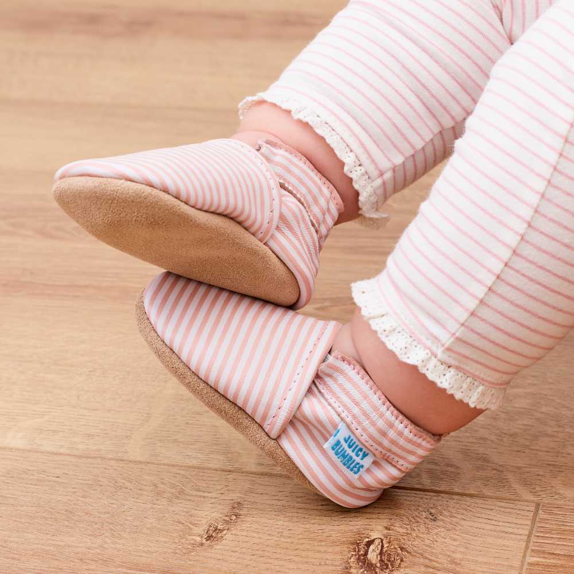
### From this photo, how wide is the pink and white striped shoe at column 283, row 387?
5.4 centimetres.

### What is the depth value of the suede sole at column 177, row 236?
47.1 centimetres.

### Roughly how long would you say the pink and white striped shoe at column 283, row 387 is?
12.0 centimetres.

